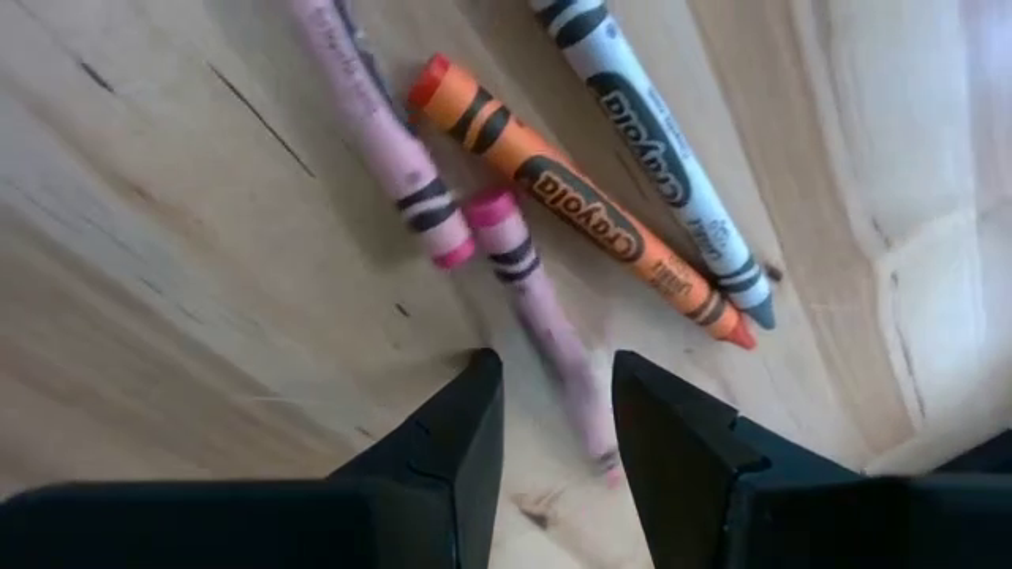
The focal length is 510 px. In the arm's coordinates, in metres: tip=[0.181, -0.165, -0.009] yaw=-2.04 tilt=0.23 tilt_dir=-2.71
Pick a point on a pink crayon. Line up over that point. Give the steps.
Pink crayon: pixel (538, 308)
Going straight down, the gripper lands at: (559, 358)
Offset right in the image ≈ -0.005 m
Offset up in the image ≈ 0.014 m
Image right, in the arm's axes = (cos(yaw), sin(yaw)) = (cos(-2.04), sin(-2.04)) = (-0.452, -0.892)
Image up, in the arm's axes = (-sin(yaw), cos(yaw)) = (0.892, -0.452)
Move = offset right × image right + offset up × image up = -0.005 × (-0.452, -0.892) + 0.014 × (0.892, -0.452) = (0.015, -0.002) m
Target = tip + move = (0.181, -0.165) + (0.015, -0.002) = (0.196, -0.167) m
Distance to move = √(0.015² + (-0.002)²) = 0.015 m
Lined up already (within 0.02 m)? 0.015 < 0.02, so yes
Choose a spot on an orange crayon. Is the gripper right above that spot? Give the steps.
Orange crayon: pixel (581, 203)
Going straight down, the gripper lands at: (559, 358)
Offset right in the image ≈ 0.001 m
Offset up in the image ≈ 0.038 m
Image right, in the arm's axes = (cos(yaw), sin(yaw)) = (cos(-2.04), sin(-2.04)) = (-0.452, -0.892)
Image up, in the arm's axes = (-sin(yaw), cos(yaw)) = (0.892, -0.452)
Move = offset right × image right + offset up × image up = 0.001 × (-0.452, -0.892) + 0.038 × (0.892, -0.452) = (0.033, -0.018) m
Target = tip + move = (0.181, -0.165) + (0.033, -0.018) = (0.214, -0.183) m
Distance to move = √(0.033² + (-0.018)²) = 0.038 m
Lined up (within 0.02 m)? 0.038 ≥ 0.02, so no
